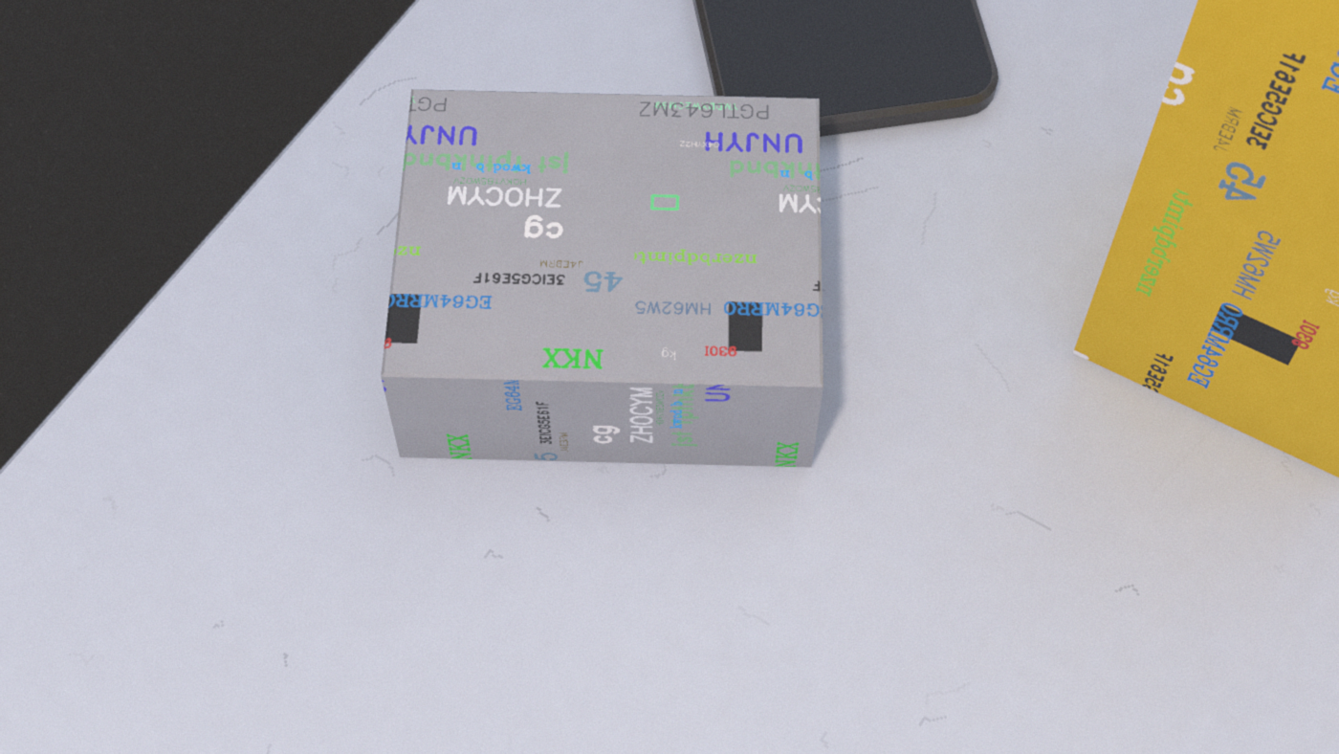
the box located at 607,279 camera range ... 0.488 m
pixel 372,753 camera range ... 0.475 m
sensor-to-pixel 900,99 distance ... 0.557 m
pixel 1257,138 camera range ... 0.429 m
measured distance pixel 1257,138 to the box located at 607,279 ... 0.152 m
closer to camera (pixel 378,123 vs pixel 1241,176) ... Pixel 1241,176
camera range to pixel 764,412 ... 0.487 m
